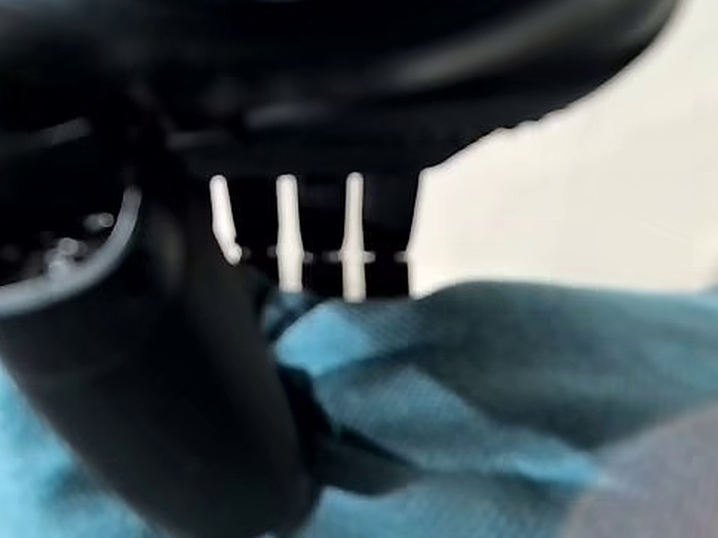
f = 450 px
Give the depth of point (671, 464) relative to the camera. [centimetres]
10.6 cm
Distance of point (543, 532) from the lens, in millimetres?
97 mm
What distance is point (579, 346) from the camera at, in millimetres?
121 mm
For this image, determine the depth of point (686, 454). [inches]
4.2 in
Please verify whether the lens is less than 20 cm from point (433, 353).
yes
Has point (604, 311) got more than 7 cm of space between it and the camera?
yes
